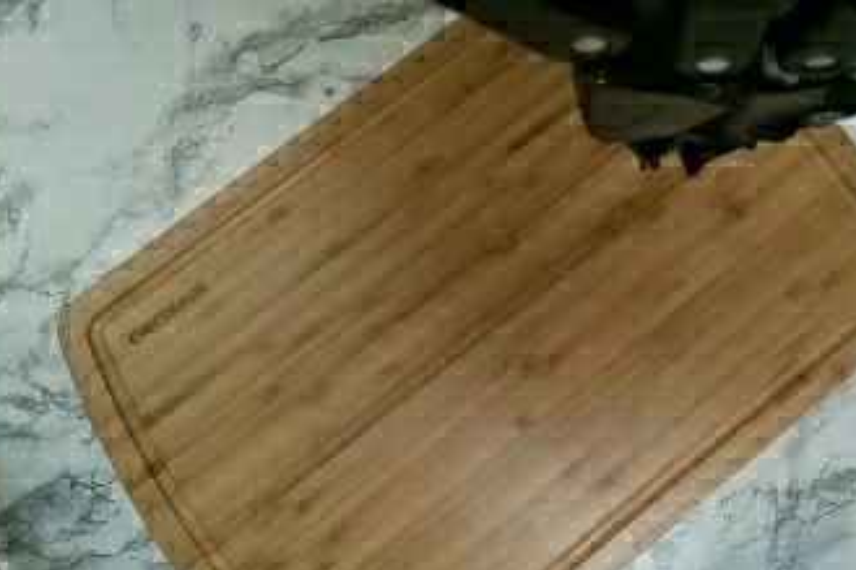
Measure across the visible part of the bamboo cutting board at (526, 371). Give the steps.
True size ≈ 29.4 cm
Endpoints: (335, 110), (652, 543)
Size in the image = √((652 - 335)² + (543 - 110)²) = 537 px
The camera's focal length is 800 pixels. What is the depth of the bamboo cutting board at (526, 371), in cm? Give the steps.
Depth = focal length · true size / size in the image = 800 · 29.4 / 537 = 43.8 cm
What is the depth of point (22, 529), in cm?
42.2
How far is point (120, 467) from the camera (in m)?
0.423
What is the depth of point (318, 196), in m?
0.450
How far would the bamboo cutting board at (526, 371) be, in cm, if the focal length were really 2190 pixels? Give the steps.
Depth = focal length · true size / size in the image = 2190 · 29.4 / 537 = 119.9 cm
